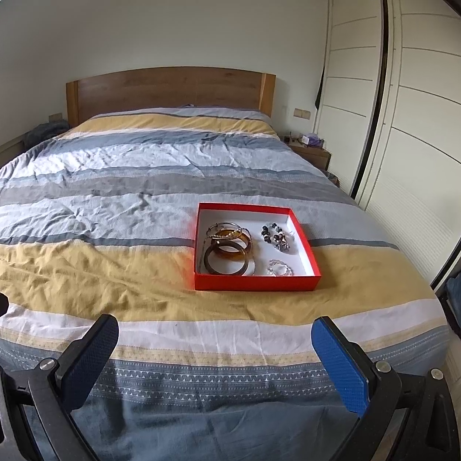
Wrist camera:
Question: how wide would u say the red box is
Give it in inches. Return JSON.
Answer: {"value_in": 8.5}

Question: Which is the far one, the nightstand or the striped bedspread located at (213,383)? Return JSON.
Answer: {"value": "nightstand"}

